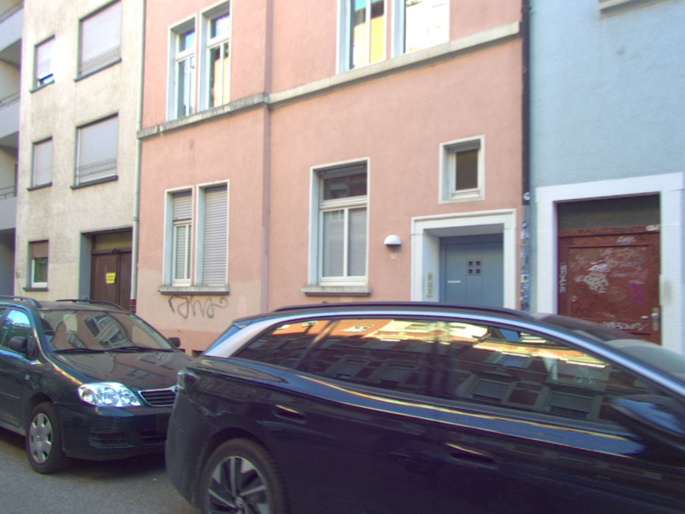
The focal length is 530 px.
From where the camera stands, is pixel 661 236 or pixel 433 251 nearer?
pixel 661 236

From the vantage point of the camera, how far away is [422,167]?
24.6ft

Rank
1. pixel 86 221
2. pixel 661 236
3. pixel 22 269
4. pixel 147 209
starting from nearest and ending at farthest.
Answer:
pixel 661 236, pixel 147 209, pixel 86 221, pixel 22 269

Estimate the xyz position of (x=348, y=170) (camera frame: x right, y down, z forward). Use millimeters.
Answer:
(107, -1347, 8512)

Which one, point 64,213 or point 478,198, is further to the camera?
point 64,213

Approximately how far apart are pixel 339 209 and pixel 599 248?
3974 millimetres

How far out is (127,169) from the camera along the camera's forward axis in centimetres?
1220

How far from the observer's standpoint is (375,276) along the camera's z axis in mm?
7878

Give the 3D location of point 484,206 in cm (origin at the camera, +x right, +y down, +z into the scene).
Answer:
(186, -64, 687)

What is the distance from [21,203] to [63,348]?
38.5 feet

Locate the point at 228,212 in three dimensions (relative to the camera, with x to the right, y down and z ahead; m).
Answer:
(-2.07, -0.78, 9.70)

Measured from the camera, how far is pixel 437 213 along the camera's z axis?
23.9ft

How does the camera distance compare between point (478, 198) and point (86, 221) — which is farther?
point (86, 221)

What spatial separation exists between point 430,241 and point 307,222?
7.39ft

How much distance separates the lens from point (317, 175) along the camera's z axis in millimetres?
8849

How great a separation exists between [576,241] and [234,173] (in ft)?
19.7

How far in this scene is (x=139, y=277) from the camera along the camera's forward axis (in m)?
11.3

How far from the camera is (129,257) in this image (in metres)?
12.6

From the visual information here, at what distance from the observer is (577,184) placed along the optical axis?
620cm

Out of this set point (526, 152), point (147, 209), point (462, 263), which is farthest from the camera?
point (147, 209)

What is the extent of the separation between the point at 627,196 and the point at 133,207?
970cm

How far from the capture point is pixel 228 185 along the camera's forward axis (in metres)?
9.76

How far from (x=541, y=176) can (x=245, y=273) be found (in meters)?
5.22
